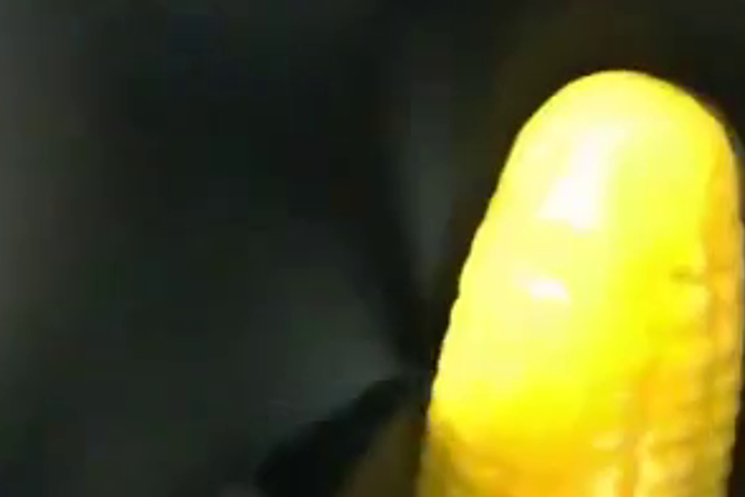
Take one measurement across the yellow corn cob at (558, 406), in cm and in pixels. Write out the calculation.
Real size ≈ 3.4 cm
Opposite edges: (434, 384), (733, 439)
Size in pixels = √((733 − 434)² + (439 − 384)²) = 304 px
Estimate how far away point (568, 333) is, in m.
0.08
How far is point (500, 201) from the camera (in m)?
0.09
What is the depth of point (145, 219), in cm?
10.7
